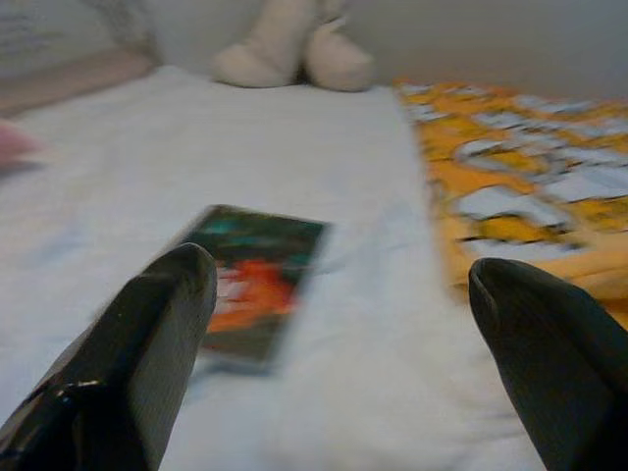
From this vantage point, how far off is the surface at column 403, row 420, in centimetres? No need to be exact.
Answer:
About 27 cm
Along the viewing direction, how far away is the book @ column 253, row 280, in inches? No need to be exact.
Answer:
About 14 in
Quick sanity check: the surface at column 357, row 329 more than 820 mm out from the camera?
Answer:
No
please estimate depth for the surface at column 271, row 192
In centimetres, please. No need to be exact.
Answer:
About 55 cm
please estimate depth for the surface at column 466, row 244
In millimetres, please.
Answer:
About 431 mm
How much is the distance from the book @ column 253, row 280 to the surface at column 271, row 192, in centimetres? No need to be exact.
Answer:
About 21 cm
